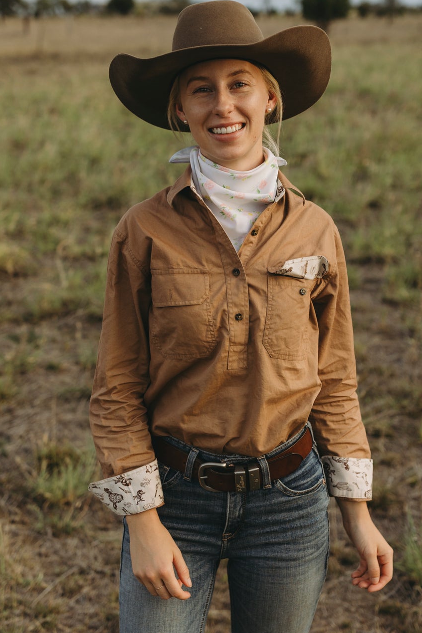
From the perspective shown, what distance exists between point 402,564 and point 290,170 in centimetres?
578

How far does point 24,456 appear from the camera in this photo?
142 inches

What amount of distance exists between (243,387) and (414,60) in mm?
17518

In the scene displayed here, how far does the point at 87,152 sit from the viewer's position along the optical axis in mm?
8432

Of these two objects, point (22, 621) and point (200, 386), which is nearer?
point (200, 386)

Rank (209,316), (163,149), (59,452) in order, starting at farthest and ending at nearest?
(163,149), (59,452), (209,316)

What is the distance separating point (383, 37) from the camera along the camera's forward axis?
31.6 meters

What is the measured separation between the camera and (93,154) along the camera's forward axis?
8346mm

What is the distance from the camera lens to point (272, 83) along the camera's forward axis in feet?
5.51

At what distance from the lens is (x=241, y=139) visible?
1.56 m

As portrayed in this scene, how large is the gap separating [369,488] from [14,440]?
2456 millimetres

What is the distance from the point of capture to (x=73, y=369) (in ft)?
14.5

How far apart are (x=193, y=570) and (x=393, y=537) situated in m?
1.79

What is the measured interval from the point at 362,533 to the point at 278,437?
1.13 ft

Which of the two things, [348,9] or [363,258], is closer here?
[363,258]

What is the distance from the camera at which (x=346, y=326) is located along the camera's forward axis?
5.77 ft

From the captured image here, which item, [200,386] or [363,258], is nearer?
[200,386]

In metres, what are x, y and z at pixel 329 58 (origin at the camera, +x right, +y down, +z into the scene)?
(0.29, -0.63, 1.69)

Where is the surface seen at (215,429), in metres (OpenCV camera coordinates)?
(0.01, 0.24, 1.55)

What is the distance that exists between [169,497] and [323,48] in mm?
1091

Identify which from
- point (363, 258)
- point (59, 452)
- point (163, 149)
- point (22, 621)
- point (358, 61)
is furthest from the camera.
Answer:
point (358, 61)

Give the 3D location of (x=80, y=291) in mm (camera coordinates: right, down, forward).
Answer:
(-955, -187, 5268)

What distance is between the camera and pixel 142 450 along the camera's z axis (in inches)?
61.0
